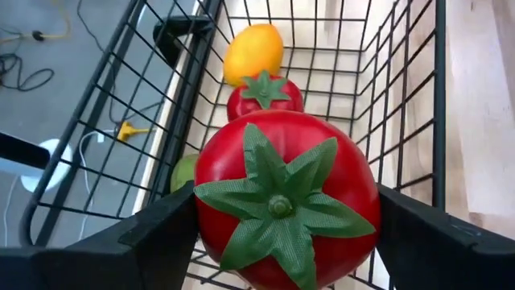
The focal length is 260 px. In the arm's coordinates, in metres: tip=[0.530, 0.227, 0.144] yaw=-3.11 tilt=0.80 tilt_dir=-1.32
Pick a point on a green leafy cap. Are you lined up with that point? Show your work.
Green leafy cap: pixel (286, 197)
Where the gripper would land if it went straight down: (283, 192)
Gap right in the picture ≈ 0.005 m
Gap up in the picture ≈ -0.009 m
Picture right, in the arm's axes = (cos(yaw), sin(yaw)) = (cos(-3.11), sin(-3.11)) = (-1.000, -0.032)
Picture up, in the arm's axes = (-sin(yaw), cos(yaw)) = (0.032, -1.000)
Move = gap right · picture right + gap up · picture up = 0.005 · (-1.000, -0.032) + (-0.009) · (0.032, -1.000) = (-0.005, 0.009) m
Target = tip + move = (0.530, 0.227) + (-0.005, 0.009) = (0.525, 0.236) m
Distance to move = √((-0.005)² + 0.009²) = 0.010 m
Lined up (within 0.02 m)? 0.010 < 0.02, so yes
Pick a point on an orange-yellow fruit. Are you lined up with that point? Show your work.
Orange-yellow fruit: pixel (253, 49)
Where the gripper would land if it went straight down: (283, 192)
Gap right in the picture ≈ -0.034 m
Gap up in the picture ≈ 0.162 m
Picture right, in the arm's axes = (cos(yaw), sin(yaw)) = (cos(-3.11), sin(-3.11)) = (-1.000, -0.032)
Picture up, in the arm's axes = (-sin(yaw), cos(yaw)) = (0.032, -1.000)
Move = gap right · picture right + gap up · picture up = -0.034 · (-1.000, -0.032) + 0.162 · (0.032, -1.000) = (0.039, -0.161) m
Target = tip + move = (0.530, 0.227) + (0.039, -0.161) = (0.569, 0.066) m
Distance to move = √(0.039² + (-0.161)²) = 0.166 m
Lined up (within 0.02 m)? 0.166 ≥ 0.02, so no
